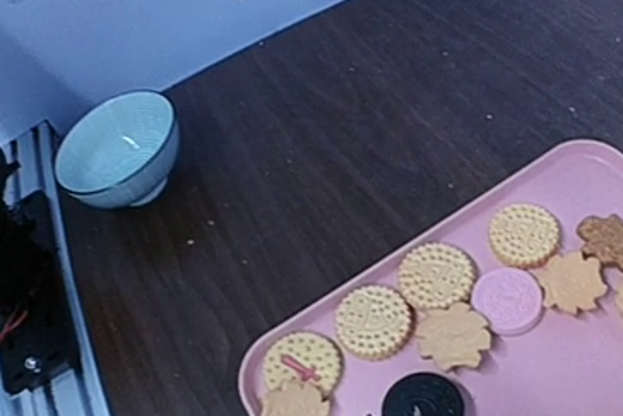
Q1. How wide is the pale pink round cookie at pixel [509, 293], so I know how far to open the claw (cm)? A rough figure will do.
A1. 4 cm.

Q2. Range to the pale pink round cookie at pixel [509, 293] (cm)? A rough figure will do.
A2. 35 cm.

